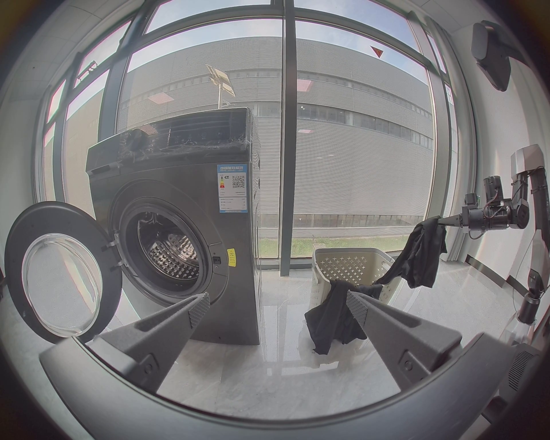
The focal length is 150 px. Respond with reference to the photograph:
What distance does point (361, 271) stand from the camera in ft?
2.37

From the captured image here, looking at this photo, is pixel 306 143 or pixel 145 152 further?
pixel 306 143

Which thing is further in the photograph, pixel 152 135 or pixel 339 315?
pixel 339 315

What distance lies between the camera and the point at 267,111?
0.82 m

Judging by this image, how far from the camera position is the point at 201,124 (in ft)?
0.90

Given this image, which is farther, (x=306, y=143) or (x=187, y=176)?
(x=306, y=143)

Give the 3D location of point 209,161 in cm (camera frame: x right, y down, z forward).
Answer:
(-14.4, -13.0, 30.1)

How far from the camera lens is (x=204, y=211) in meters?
0.34

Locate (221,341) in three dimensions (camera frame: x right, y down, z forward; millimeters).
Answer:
(-228, 523, 511)

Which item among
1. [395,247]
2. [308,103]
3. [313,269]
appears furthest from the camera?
[395,247]

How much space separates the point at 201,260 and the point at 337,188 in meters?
0.97

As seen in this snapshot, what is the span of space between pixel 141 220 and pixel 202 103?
34.10 inches

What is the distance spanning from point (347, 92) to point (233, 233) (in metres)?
1.20

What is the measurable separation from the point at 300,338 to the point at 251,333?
0.25 meters

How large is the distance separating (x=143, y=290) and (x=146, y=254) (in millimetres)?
143

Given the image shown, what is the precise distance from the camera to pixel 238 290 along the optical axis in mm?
415

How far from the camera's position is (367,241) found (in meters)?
1.16

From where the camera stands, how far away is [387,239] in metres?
1.16

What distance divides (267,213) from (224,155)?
2.412ft

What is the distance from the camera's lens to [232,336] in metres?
0.50

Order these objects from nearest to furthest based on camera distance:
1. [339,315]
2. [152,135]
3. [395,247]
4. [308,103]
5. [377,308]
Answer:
[377,308] → [152,135] → [339,315] → [308,103] → [395,247]

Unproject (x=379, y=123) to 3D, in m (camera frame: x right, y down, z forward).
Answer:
(0.799, -0.733, 0.854)

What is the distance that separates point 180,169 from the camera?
0.990ft
